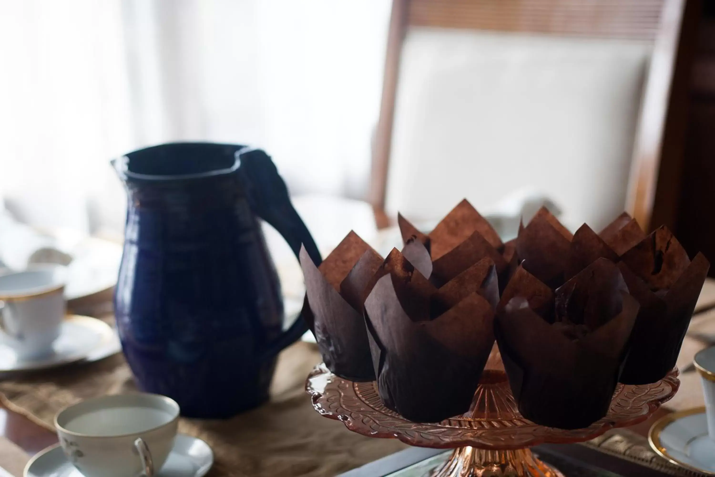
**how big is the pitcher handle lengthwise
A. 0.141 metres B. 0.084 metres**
A

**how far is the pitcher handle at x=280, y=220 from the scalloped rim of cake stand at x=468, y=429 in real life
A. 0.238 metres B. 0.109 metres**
A

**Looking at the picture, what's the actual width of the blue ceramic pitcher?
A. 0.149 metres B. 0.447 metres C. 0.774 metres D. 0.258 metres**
A

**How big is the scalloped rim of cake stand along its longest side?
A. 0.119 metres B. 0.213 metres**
B

